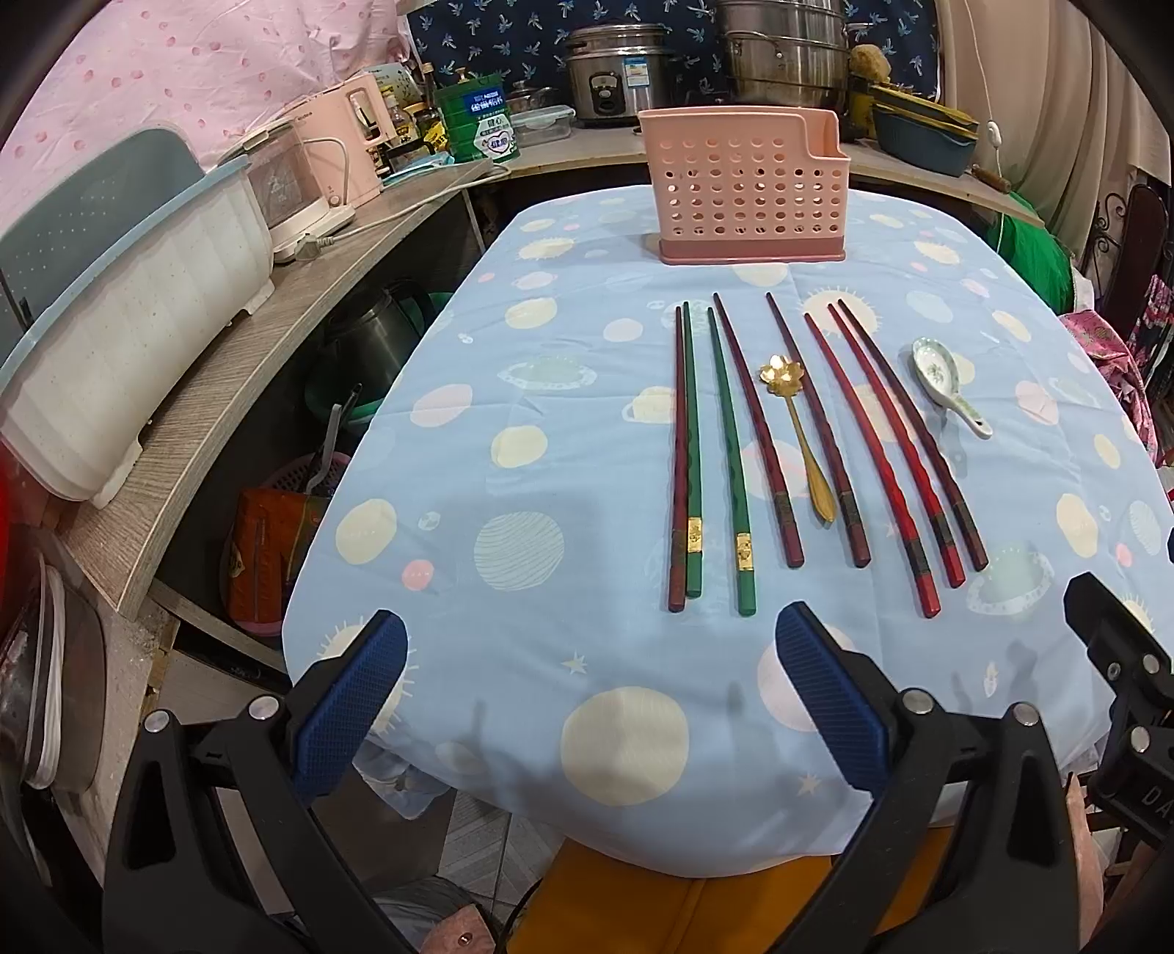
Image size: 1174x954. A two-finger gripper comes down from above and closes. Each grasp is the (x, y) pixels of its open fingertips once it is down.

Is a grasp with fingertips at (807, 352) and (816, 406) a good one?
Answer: No

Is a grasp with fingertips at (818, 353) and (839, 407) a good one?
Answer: No

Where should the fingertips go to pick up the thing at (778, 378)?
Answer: [[777, 352], [789, 406]]

